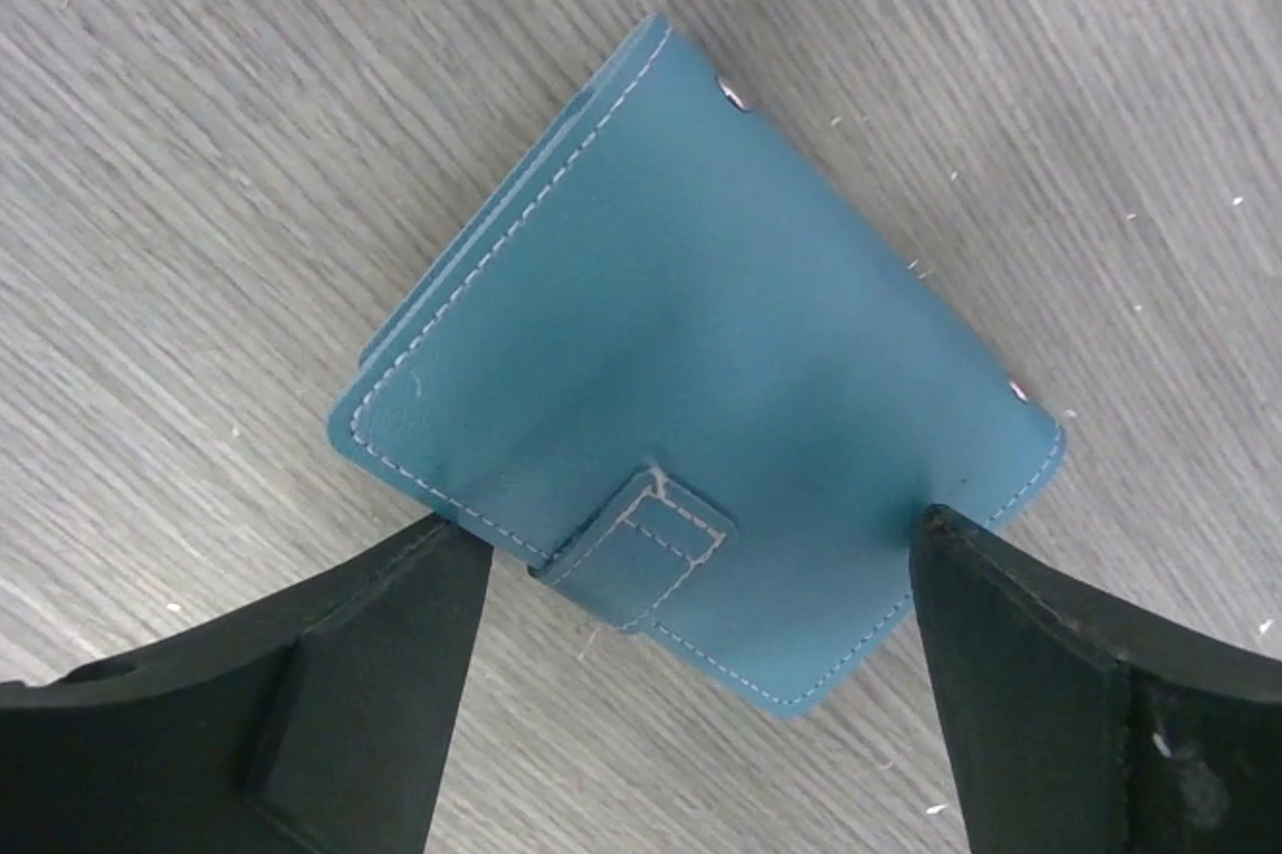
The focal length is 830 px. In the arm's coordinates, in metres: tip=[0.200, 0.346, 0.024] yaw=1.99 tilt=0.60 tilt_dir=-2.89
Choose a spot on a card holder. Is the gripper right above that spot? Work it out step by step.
Card holder: pixel (704, 360)
Going straight down, the gripper lands at: (693, 520)
Error right in the picture ≈ 0.000 m
Error up in the picture ≈ 0.033 m
Picture right, in the arm's axes = (cos(yaw), sin(yaw)) = (cos(1.99), sin(1.99)) = (-0.407, 0.913)
Picture up, in the arm's axes = (-sin(yaw), cos(yaw)) = (-0.913, -0.407)
Move = error right * picture right + error up * picture up = 0.000 * (-0.407, 0.913) + 0.033 * (-0.913, -0.407) = (-0.030, -0.013) m
Goal = tip + move = (0.200, 0.346) + (-0.030, -0.013) = (0.170, 0.333) m
Length of the move = sqrt((-0.030)^2 + (-0.013)^2) = 0.033 m
Lined up (within 0.02 m)? 0.033 >= 0.02, so no
